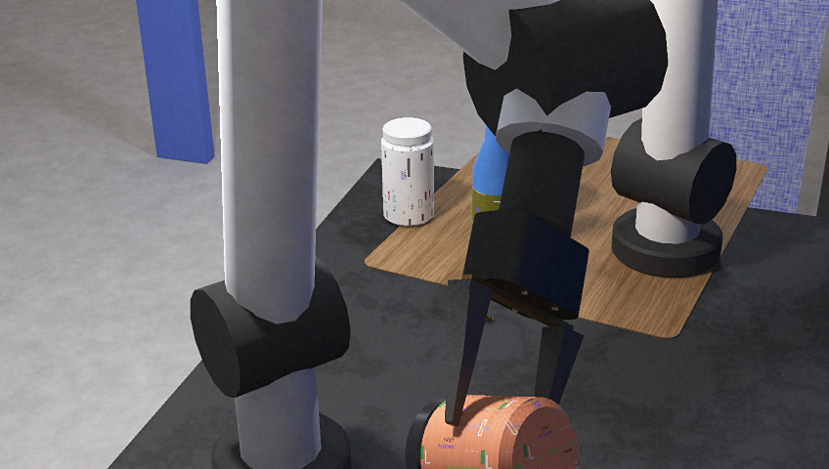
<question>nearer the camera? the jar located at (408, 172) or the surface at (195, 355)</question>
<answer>the jar located at (408, 172)</answer>
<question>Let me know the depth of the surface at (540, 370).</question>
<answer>~2.7 feet</answer>
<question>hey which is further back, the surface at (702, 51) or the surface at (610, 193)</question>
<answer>the surface at (610, 193)</answer>
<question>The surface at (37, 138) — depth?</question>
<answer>~11.3 feet</answer>
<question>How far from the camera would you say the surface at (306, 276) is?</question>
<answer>~3.3 feet</answer>
